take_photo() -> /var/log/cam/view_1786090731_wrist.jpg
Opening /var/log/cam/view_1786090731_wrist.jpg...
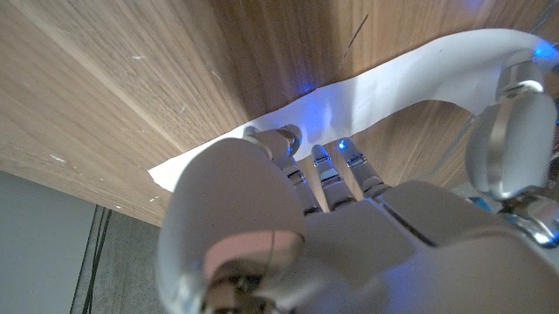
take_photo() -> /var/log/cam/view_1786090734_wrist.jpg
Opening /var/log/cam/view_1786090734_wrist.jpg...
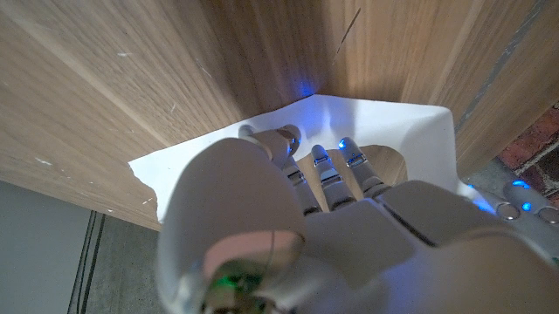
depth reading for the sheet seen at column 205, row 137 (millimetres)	157
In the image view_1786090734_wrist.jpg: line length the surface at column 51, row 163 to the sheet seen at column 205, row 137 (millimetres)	105
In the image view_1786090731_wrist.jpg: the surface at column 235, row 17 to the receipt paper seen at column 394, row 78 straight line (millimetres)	138
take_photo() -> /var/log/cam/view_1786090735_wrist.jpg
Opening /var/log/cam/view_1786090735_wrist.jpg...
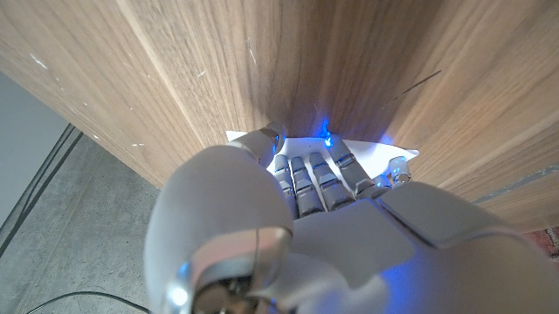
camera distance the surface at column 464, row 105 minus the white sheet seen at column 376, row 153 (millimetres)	-41
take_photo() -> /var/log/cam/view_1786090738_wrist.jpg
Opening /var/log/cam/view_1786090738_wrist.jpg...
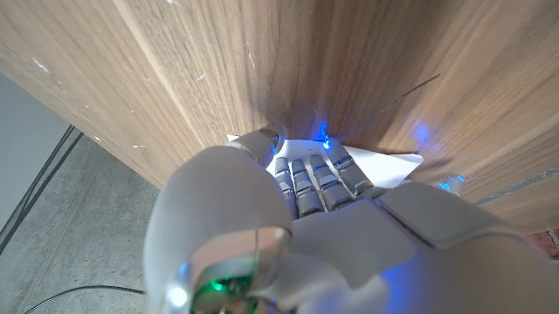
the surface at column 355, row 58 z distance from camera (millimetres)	100
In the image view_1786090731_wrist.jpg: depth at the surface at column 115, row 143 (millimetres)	142
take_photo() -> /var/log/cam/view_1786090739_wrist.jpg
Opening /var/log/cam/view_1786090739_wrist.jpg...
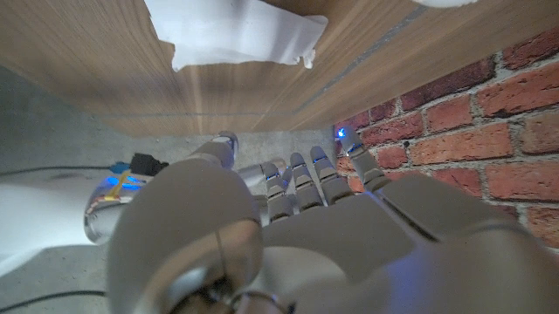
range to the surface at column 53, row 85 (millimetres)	289
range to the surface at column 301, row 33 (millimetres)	242
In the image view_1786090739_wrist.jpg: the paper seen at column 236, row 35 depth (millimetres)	229
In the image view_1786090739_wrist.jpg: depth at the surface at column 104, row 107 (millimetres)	387
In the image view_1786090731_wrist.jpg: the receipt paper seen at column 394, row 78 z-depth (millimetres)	166
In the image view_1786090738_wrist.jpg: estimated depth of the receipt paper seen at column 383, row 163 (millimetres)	165
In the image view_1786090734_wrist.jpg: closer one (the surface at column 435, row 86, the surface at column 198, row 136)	surface at column 198, row 136
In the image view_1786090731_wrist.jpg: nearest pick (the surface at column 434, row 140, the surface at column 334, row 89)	surface at column 334, row 89
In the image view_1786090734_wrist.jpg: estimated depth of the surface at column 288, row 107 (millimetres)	158
